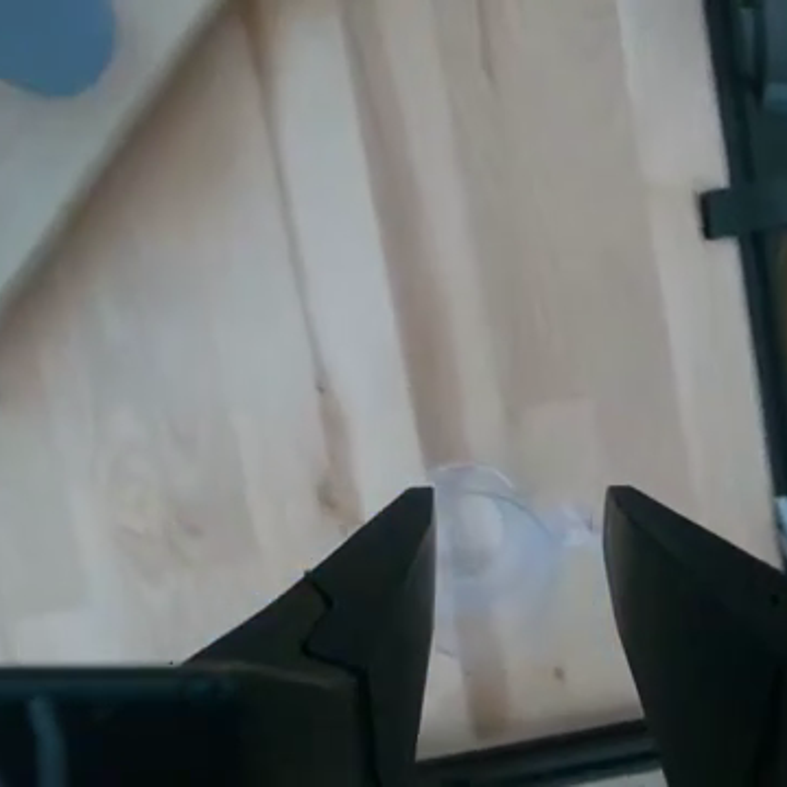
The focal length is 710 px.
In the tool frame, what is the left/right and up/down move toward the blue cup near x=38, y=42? 0.162 meters to the left and 0.090 meters up
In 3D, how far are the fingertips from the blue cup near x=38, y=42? approx. 0.261 meters
